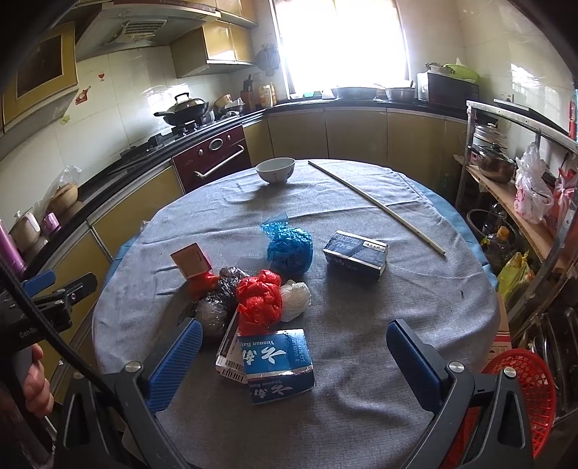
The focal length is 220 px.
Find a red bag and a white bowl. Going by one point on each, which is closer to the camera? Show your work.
Red bag: at (257, 293), depth ≈ 24.7 cm
White bowl: at (277, 175), depth ≈ 57.8 cm
Compare the depths: 24.7 < 57.8
Closer: red bag
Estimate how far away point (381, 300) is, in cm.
28.3
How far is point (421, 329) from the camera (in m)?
0.237
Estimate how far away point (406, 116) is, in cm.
110.1
